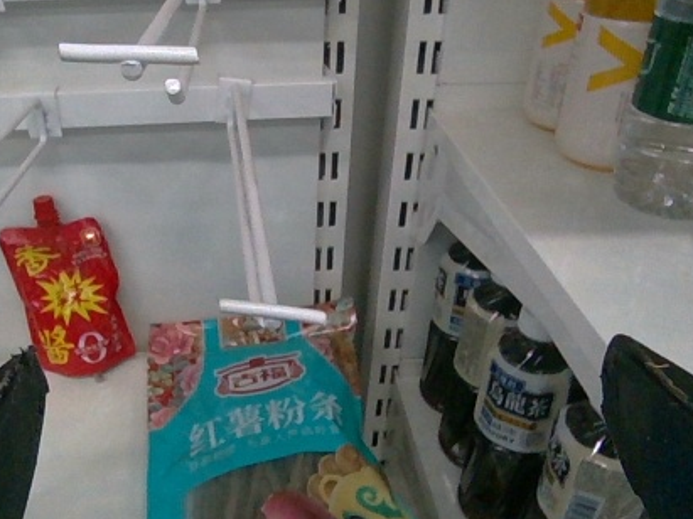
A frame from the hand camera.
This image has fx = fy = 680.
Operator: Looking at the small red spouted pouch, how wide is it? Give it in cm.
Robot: My estimate is 9.0 centimetres.
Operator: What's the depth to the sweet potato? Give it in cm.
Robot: Around 46.1 centimetres.
